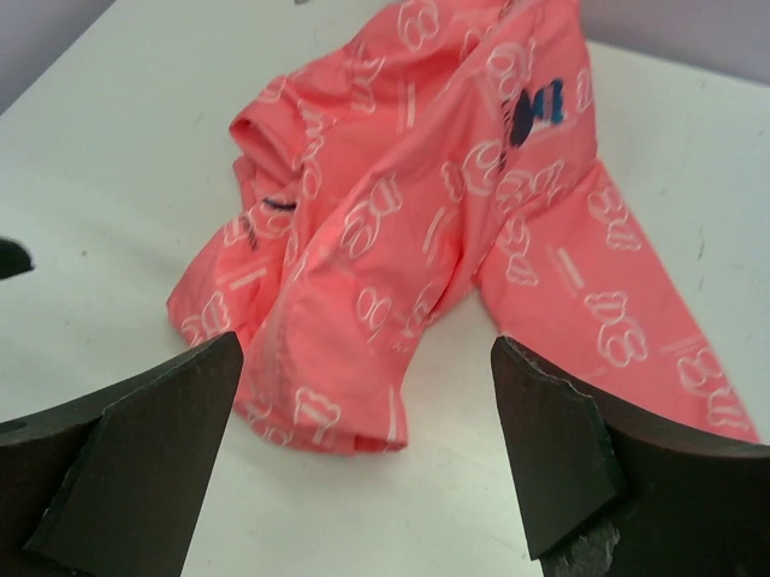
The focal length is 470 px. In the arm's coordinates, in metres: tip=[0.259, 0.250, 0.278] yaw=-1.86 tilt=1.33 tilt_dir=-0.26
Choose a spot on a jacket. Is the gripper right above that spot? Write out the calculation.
Jacket: at (385, 241)
Going straight down, the gripper lands at: (415, 451)
Gap right in the picture ≈ -0.013 m
Gap up in the picture ≈ 0.138 m
Picture right, in the arm's axes = (cos(yaw), sin(yaw)) = (cos(-1.86), sin(-1.86)) = (-0.285, -0.958)
Picture up, in the arm's axes = (-sin(yaw), cos(yaw)) = (0.958, -0.285)
Move = gap right · picture right + gap up · picture up = -0.013 · (-0.285, -0.958) + 0.138 · (0.958, -0.285) = (0.136, -0.027) m
New position = tip + move = (0.259, 0.250) + (0.136, -0.027) = (0.395, 0.223) m
Length of the move = √(0.136² + (-0.027)²) = 0.139 m
Lined up (within 0.02 m)? 0.139 ≥ 0.02, so no
